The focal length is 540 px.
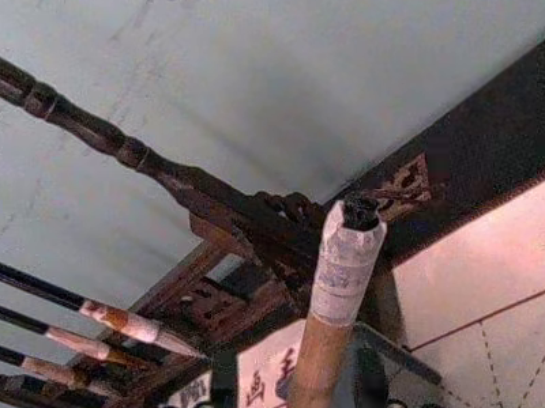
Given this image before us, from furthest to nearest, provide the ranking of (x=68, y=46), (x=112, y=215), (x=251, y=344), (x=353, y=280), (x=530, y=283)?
1. (x=112, y=215)
2. (x=251, y=344)
3. (x=68, y=46)
4. (x=530, y=283)
5. (x=353, y=280)

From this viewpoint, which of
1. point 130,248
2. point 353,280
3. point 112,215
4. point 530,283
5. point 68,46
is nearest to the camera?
point 353,280

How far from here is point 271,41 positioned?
1.020 ft

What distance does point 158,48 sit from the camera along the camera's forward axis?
316 mm

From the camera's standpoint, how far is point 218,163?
0.39m

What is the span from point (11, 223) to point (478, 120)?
369mm

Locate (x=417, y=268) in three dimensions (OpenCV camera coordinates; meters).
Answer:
(0.078, 0.035, 0.289)

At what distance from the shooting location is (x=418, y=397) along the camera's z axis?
22.9 centimetres

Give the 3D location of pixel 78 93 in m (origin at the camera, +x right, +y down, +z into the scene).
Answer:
(-0.124, -0.071, 0.342)

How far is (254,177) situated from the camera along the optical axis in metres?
0.39

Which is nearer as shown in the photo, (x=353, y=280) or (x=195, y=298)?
(x=353, y=280)

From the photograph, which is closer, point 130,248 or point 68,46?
point 68,46

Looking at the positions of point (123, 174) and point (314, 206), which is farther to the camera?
point (123, 174)

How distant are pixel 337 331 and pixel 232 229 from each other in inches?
3.98

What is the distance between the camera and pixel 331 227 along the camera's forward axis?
136 mm

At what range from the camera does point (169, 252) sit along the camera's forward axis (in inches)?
18.38

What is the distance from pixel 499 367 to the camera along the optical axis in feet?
0.74

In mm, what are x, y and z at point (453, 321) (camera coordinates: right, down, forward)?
(86, 56, 255)

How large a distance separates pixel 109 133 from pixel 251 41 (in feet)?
0.42

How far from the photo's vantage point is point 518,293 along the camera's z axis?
23.4 centimetres

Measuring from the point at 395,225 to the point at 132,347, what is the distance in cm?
19.3

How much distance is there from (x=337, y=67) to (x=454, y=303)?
15.3 centimetres

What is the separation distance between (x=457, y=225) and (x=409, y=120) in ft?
0.32
